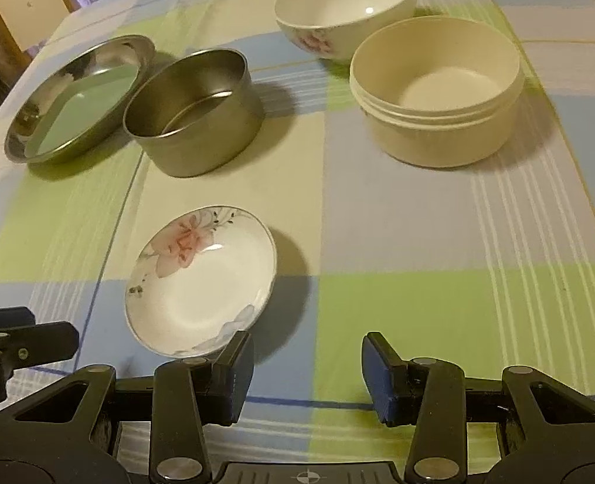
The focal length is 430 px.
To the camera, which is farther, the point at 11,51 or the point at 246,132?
the point at 11,51

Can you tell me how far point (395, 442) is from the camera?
19.5cm

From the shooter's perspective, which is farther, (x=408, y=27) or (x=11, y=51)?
(x=11, y=51)

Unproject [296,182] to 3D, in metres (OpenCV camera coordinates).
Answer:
(0.000, -0.042, 0.307)

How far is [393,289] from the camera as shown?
241 millimetres

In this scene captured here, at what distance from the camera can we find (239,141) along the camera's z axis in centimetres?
33.3

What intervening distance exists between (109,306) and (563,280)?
0.973ft

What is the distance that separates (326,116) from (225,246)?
0.437 feet

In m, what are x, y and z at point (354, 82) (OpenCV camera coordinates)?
(0.037, -0.104, 0.272)

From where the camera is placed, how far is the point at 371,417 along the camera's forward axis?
0.205 m

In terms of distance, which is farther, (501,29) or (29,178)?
(29,178)

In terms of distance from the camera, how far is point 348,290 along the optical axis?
0.249 metres

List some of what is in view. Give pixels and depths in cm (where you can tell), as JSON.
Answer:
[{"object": "white floral bowl", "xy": [344, 4], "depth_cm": 36.2}, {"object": "steel plate", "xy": [80, 105], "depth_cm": 48.0}, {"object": "steel bowl", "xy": [194, 110]}, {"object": "cream ribbed bowl", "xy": [435, 97], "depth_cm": 31.4}, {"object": "small floral saucer", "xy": [201, 278], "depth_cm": 28.0}]

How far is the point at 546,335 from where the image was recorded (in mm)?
198

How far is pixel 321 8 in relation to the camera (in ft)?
1.201

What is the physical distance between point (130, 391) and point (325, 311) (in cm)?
16.9

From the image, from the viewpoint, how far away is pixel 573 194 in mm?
235

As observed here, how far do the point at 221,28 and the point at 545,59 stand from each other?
14.38 inches
